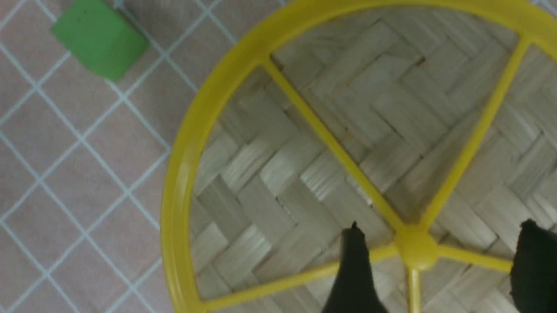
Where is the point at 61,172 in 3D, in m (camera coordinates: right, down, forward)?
(-0.133, 0.008, 0.241)

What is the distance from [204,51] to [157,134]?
0.058 metres

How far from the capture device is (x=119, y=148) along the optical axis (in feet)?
0.785

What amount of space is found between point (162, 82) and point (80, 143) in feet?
0.205

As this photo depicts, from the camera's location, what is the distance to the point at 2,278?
0.797 ft

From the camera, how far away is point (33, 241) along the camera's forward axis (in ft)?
0.787

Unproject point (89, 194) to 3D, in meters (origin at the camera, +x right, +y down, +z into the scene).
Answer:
(-0.114, 0.021, 0.238)

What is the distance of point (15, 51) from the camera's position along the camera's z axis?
25.1 cm

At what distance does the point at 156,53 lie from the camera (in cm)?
24.2

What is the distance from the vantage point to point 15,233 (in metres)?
0.241

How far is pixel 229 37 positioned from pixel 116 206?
0.397 ft

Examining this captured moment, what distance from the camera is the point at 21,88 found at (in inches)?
9.77

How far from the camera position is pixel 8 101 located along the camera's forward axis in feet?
0.813

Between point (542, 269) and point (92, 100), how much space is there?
240mm

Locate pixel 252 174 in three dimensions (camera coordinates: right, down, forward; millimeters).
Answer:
(-14, 8, 211)

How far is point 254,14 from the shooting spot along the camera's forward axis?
23.5 centimetres

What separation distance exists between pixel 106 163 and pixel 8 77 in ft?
0.285

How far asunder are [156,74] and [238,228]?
0.108 metres
